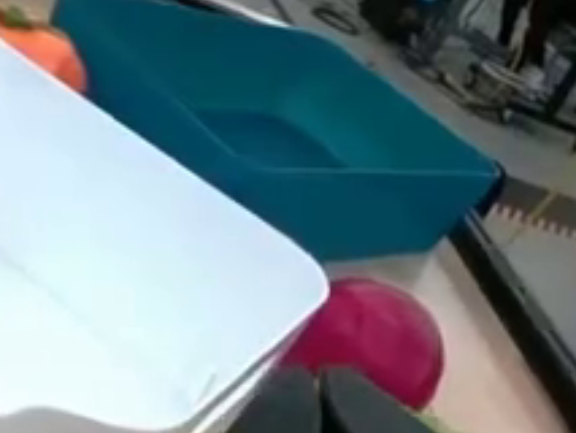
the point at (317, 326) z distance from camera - 36 centimeters
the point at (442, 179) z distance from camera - 53 centimeters
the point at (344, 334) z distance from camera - 35 centimeters
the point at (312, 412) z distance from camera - 9 centimeters
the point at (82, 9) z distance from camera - 47 centimeters
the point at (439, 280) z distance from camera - 56 centimeters
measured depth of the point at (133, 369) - 34 centimeters
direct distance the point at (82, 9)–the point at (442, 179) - 23 centimeters
